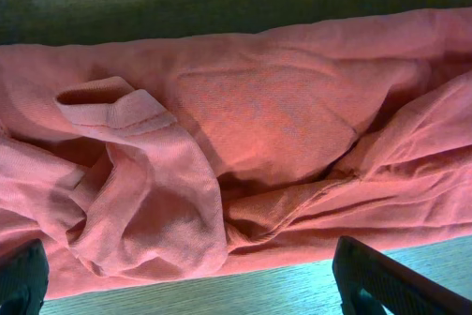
1. wrist camera vertical offset from the tool axis to the cloth near (190,156)
Answer in cm.
Shift 0.8cm up to line up.
2. Does the TCP fall short of the cloth near (190,156) after 7cm along its heading?
no
